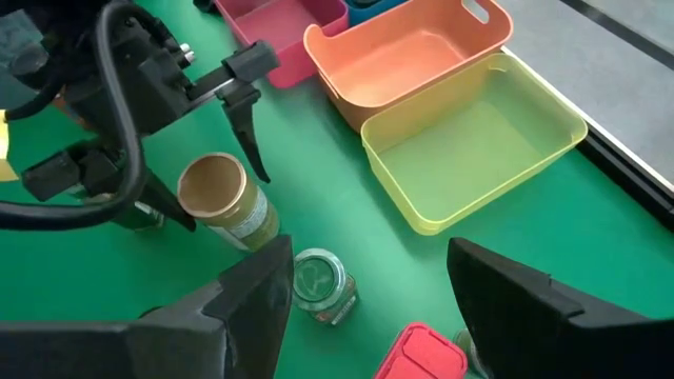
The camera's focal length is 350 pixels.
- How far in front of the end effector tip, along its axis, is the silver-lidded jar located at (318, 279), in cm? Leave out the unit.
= 10.7
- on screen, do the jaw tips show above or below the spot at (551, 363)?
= above
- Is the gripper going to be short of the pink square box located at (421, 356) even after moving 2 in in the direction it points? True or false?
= true
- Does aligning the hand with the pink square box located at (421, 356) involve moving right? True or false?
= true
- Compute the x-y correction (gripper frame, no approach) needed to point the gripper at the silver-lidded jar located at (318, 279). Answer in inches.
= 1.0 to the left and 3.4 down
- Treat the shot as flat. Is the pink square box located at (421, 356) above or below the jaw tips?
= below
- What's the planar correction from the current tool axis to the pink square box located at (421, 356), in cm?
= 4.5 to the right and 13.3 down
